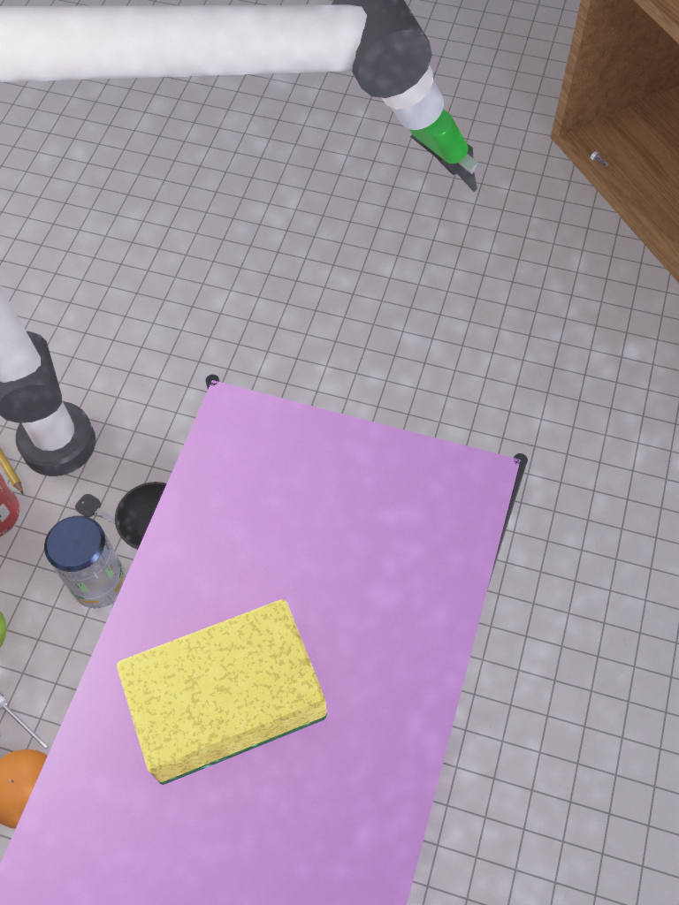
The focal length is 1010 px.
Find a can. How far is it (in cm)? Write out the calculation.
Position in the image: (85, 561)
Edges: (61, 578), (111, 545)
Apparent size = √((111 - 61)² + (578 - 545)²) = 60 px
Real size ≈ 6.3 cm
Depth = focal length · real size / apparent size = 1010 · 6.3 / 60 = 106.0 cm
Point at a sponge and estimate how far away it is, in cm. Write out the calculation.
Position in the image: (221, 691)
Edges: (135, 725), (307, 657)
Apparent size = √((307 - 135)² + (725 - 657)²) = 185 px
Real size ≈ 9.5 cm
Depth = focal length · real size / apparent size = 1010 · 9.5 / 185 = 51.9 cm
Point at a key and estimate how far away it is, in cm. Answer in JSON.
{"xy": [92, 507], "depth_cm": 124.1}
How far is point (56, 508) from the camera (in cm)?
124.4
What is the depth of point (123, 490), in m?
1.254
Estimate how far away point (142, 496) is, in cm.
123.0
